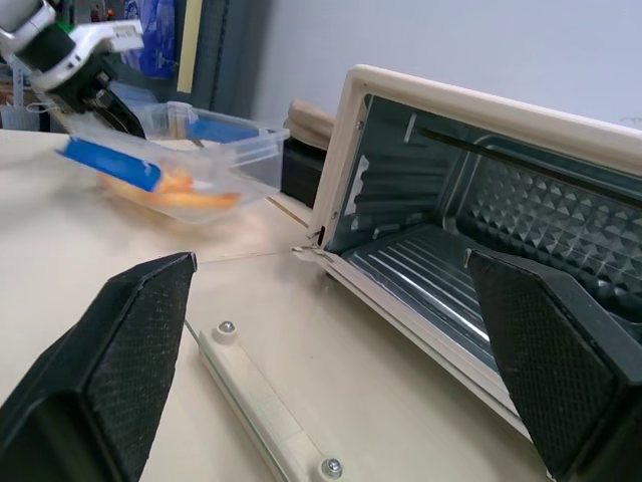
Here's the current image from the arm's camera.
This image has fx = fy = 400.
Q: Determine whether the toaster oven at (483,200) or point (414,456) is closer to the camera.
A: Point (414,456) is nearer.
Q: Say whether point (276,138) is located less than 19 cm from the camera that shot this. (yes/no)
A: no
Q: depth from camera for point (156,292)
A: 7.8 cm or so.
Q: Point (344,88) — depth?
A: Depth: 30.8 cm.
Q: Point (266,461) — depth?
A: It's roughly 20.8 cm from the lens.
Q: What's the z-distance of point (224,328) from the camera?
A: Its depth is about 26.1 cm.
